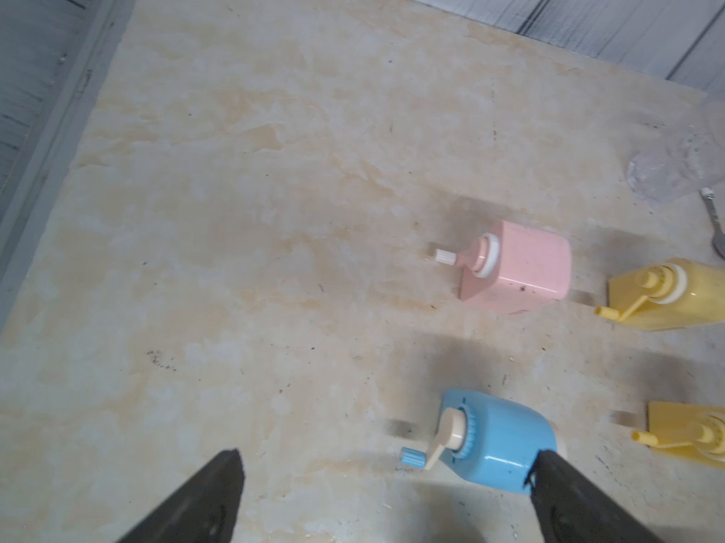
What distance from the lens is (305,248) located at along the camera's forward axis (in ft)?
0.930

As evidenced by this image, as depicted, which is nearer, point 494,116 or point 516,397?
point 516,397

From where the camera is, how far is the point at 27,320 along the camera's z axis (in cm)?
23.6

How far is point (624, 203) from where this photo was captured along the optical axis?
35.5 cm

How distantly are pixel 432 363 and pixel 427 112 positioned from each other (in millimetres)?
254

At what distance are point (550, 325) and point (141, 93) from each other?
44.8 cm

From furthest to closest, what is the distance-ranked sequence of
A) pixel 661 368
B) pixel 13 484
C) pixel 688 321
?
pixel 661 368, pixel 688 321, pixel 13 484

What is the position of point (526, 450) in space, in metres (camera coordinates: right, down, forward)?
(0.106, 0.108, 0.190)

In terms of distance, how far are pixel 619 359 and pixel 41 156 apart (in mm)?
564

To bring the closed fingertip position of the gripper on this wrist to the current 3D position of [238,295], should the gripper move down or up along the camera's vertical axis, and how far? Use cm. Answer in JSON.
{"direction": "up", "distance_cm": 3.3}

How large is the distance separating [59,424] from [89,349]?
5.1cm

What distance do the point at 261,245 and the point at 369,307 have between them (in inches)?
4.35

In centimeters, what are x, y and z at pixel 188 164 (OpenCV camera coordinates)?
(-15.8, -9.1, 28.6)

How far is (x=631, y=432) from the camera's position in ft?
0.933

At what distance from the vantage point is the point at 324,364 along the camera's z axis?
26.0 cm

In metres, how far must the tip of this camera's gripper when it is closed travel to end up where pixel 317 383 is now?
0.170

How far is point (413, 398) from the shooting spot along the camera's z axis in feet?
0.865

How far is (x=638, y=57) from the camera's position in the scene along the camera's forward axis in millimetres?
426

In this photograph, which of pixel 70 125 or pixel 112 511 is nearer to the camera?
pixel 112 511

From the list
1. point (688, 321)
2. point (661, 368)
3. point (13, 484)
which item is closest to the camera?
point (13, 484)

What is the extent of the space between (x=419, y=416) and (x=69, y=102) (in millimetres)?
405

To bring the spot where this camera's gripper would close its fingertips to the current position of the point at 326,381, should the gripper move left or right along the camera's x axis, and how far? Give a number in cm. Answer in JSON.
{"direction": "left", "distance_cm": 3.4}

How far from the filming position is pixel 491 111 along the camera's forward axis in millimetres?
357

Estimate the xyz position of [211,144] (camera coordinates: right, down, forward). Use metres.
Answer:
(-0.141, -0.112, 0.294)

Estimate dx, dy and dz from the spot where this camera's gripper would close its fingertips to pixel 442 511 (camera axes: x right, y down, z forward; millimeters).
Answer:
(63, 133, 151)

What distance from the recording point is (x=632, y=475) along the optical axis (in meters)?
0.274

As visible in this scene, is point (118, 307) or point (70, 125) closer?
point (118, 307)
